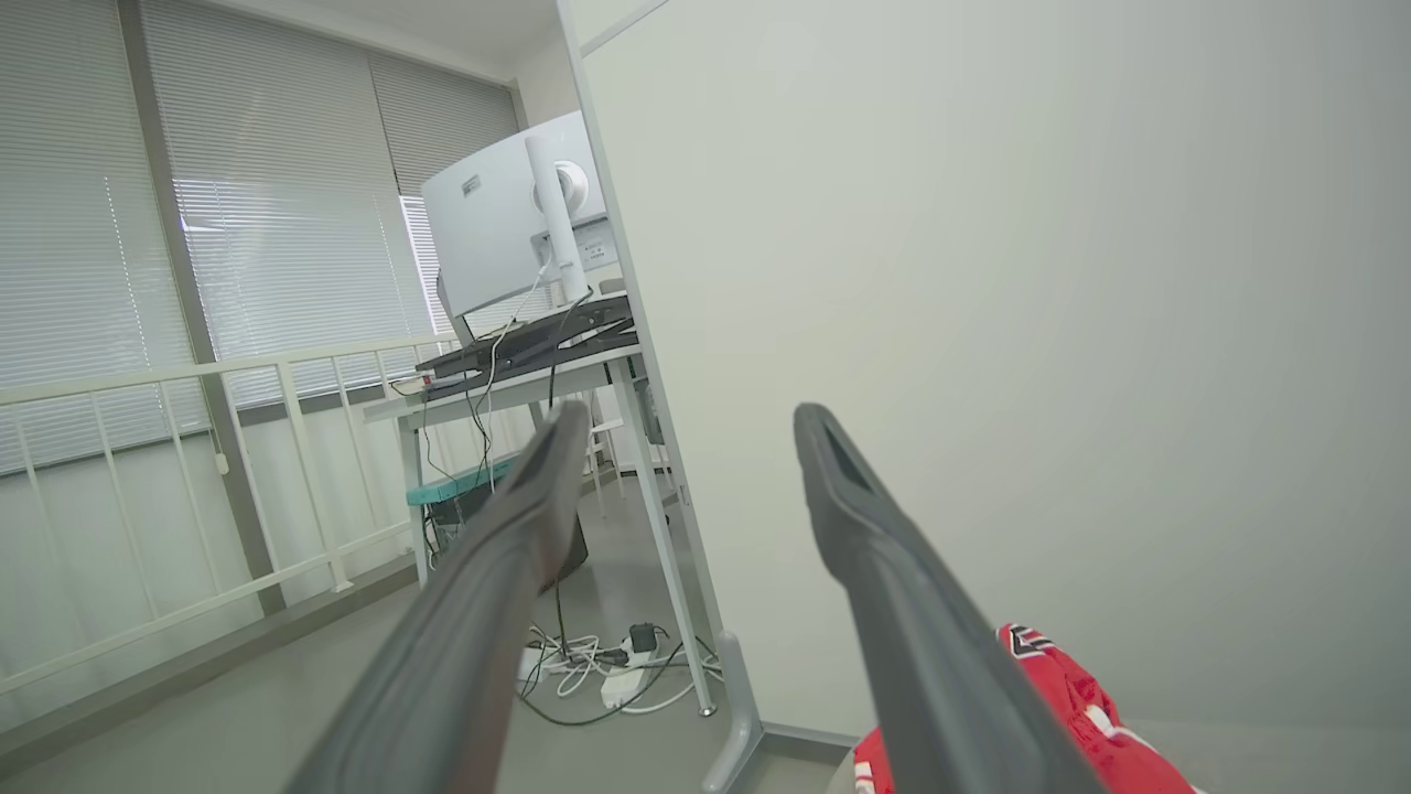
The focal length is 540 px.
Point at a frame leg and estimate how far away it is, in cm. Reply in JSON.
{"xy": [620, 362], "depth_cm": 104.4}
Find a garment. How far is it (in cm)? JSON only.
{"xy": [1089, 720], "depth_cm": 34.8}
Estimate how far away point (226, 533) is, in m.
2.052
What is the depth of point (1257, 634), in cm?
55.9
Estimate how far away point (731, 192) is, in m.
0.776
